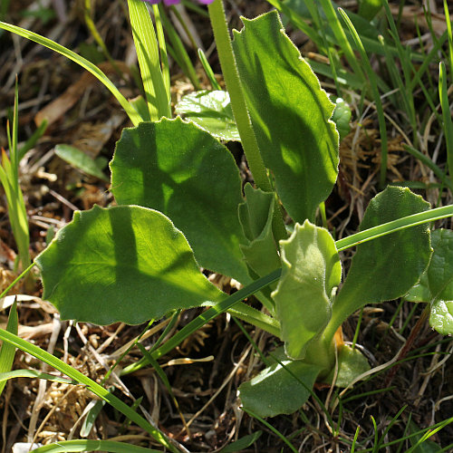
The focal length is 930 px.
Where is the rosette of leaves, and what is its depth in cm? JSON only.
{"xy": [237, 226], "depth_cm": 26.7}
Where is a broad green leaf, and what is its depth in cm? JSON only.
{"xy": [287, 114], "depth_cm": 25.4}
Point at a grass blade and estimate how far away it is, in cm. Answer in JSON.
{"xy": [374, 95], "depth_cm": 28.1}
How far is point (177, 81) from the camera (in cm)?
35.3
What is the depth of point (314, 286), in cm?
22.4
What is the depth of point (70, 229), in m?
0.24
